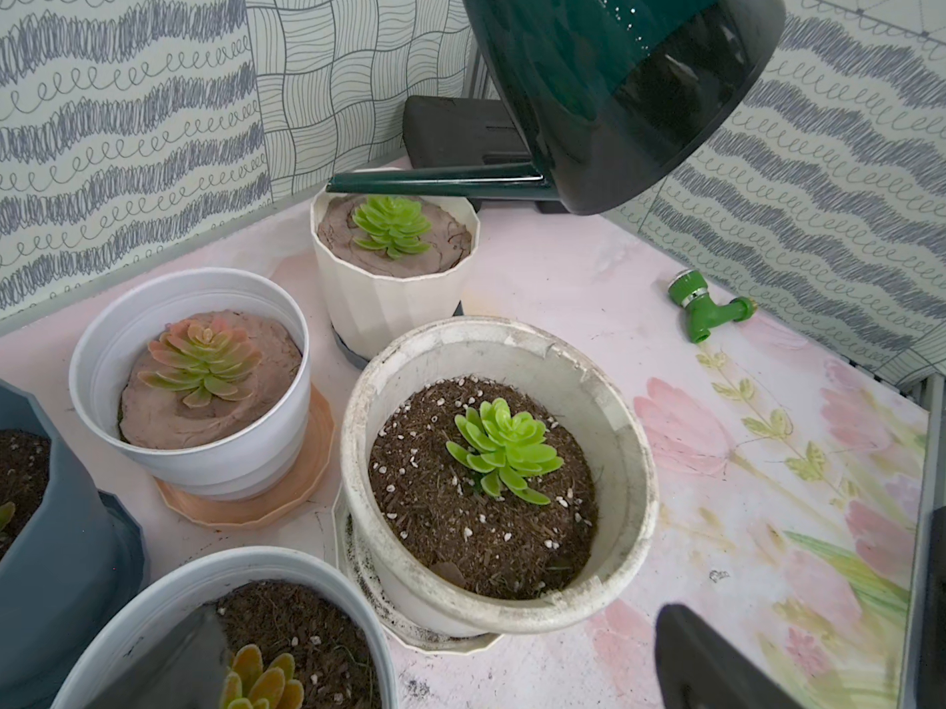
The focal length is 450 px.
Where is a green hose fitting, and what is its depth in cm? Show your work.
Location: (706, 310)
Edges: (697, 271), (723, 324)
Apparent size = √((723 − 697)² + (324 − 271)²) = 59 px
Physical size ≈ 6.6 cm
Distance = focal length × physical size ÷ apparent size = 450 × 6.6 ÷ 59 = 50.3 cm
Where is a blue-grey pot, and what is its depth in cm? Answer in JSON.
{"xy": [23, 546], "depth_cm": 18.8}
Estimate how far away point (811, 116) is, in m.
0.504
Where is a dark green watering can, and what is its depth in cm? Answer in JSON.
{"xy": [604, 79], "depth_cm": 25.6}
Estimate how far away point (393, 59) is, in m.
0.597
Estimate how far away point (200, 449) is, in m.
0.229
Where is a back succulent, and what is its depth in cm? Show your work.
Location: (391, 224)
Edges: (353, 222), (427, 231)
Apparent size = √((427 − 353)² + (231 − 222)²) = 75 px
Physical size ≈ 5.9 cm
Distance = focal length × physical size ÷ apparent size = 450 × 5.9 ÷ 75 = 35.4 cm
